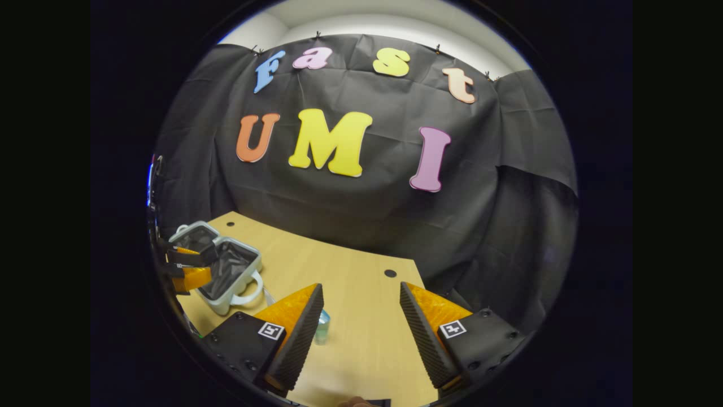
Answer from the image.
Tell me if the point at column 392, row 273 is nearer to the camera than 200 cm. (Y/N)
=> Y.
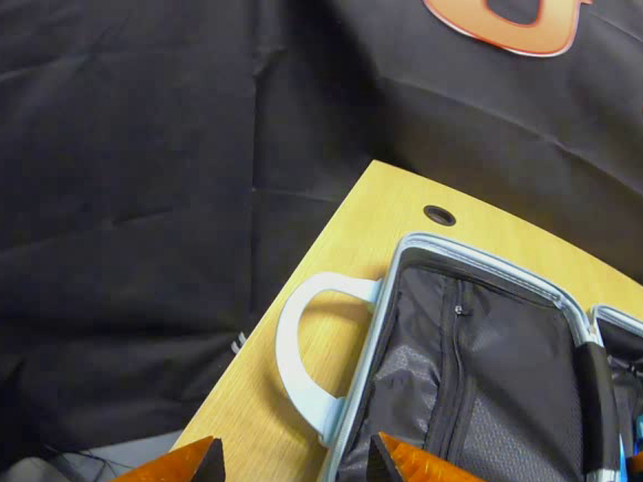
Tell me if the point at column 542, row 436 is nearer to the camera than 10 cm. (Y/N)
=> N.
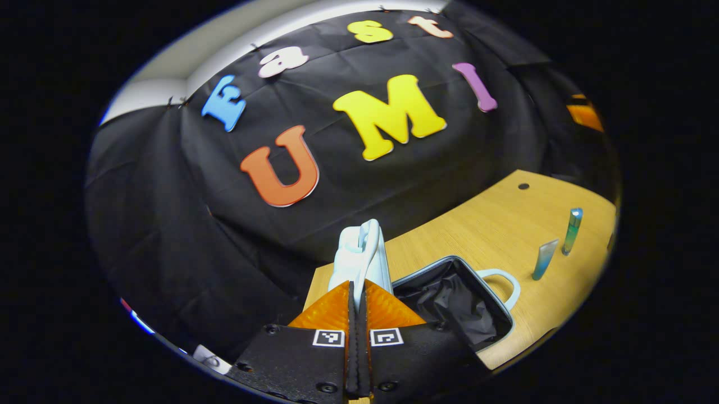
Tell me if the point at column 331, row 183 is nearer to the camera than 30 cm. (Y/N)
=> N.
